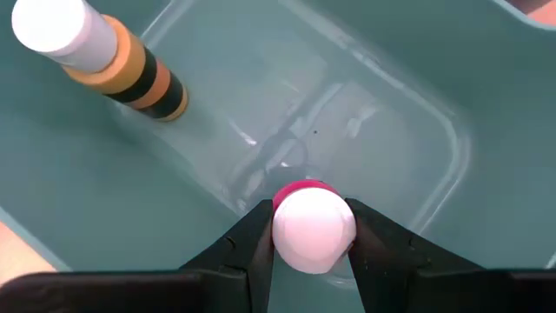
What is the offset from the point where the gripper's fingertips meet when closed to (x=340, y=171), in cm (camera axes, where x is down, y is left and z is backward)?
(-1.0, -3.2, -8.8)

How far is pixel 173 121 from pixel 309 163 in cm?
10.2

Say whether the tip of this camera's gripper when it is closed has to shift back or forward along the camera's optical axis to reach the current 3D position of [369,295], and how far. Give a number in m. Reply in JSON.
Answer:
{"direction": "back", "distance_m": 0.029}

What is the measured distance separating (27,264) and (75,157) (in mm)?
124

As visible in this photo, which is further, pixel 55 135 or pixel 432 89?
pixel 432 89

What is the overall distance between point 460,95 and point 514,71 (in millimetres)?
37

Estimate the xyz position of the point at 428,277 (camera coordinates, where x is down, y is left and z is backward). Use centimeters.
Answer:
(2.3, -2.9, -5.4)

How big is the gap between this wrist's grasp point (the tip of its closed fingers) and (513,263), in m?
0.10

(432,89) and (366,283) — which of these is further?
(432,89)

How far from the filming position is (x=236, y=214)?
0.636 feet

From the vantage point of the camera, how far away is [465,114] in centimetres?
19.1

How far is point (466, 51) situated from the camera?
159 mm

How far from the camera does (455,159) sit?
0.648 ft

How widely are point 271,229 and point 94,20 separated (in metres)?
0.11

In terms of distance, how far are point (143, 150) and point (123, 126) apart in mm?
24

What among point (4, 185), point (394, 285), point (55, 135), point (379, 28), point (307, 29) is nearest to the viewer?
point (394, 285)

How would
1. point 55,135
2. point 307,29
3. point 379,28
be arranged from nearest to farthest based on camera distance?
point 55,135, point 379,28, point 307,29

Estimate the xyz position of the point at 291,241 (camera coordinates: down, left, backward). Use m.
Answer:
(0.026, -0.004, -0.088)

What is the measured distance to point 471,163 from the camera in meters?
0.19

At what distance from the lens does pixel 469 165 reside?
7.59 inches

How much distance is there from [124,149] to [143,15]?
3.90 inches

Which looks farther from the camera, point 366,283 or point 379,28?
point 379,28

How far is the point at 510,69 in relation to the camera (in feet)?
0.49

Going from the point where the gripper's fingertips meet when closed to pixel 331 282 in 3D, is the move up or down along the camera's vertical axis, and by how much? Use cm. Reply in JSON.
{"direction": "down", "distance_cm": 6.2}

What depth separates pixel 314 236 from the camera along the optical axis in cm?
8.8

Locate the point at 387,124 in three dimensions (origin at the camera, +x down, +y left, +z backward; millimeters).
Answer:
(-25, -77, -201)

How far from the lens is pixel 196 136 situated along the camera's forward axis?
0.662ft
